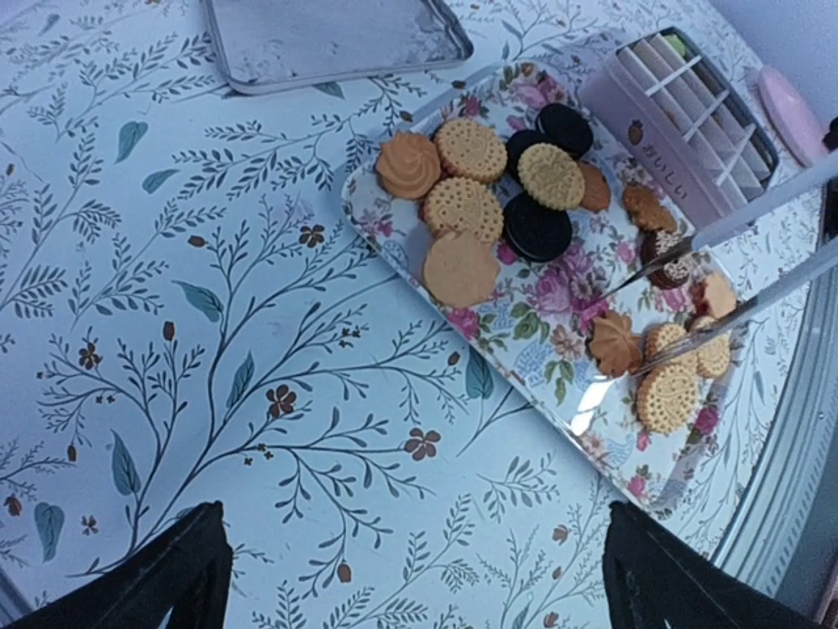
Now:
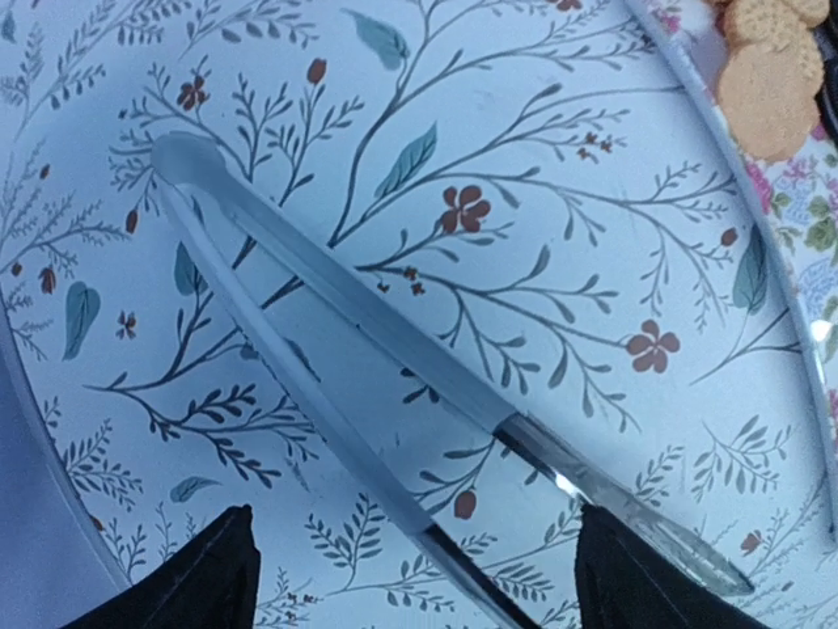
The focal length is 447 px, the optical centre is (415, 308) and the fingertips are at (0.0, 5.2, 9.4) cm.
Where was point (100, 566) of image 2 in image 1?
out of view
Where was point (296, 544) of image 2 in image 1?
out of view
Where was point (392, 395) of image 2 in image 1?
[275, 521]
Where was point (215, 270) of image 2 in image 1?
[141, 476]
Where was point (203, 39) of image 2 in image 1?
[84, 314]
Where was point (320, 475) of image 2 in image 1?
[249, 583]
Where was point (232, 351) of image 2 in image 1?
[169, 523]
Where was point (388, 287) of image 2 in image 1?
[251, 459]
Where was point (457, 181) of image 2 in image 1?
[272, 385]
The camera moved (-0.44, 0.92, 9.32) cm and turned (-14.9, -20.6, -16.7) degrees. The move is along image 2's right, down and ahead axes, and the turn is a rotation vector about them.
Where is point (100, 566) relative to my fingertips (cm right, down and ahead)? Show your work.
Match in image 1: out of view, so can't triangulate
Estimated depth ≈ 14.8 cm
Right of the camera ≈ -14.7 cm
Down from the camera ≈ 12.0 cm
From the fingertips = (right, down, depth) - fingertips = (-14.7, 12.0, 14.8) - (0.0, 5.2, 9.4) = (-14.7, 6.8, 5.4) cm
Between the fingers? no
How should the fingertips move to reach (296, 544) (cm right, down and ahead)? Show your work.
Match in image 1: out of view, so can't triangulate
Estimated depth ≈ 13.9 cm
Right of the camera ≈ -4.2 cm
Down from the camera ≈ 8.3 cm
From the fingertips = (right, down, depth) - fingertips = (-4.2, 8.3, 13.9) - (0.0, 5.2, 9.4) = (-4.2, 3.1, 4.5) cm
Between the fingers? no
